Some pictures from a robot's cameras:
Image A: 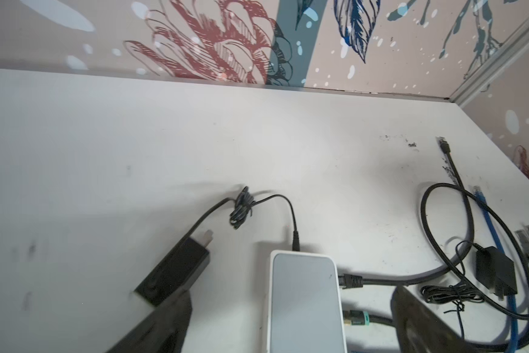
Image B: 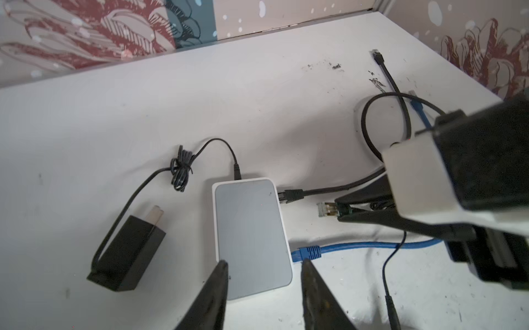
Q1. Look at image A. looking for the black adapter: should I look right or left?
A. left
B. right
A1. B. right

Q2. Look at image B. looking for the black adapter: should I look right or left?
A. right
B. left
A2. B. left

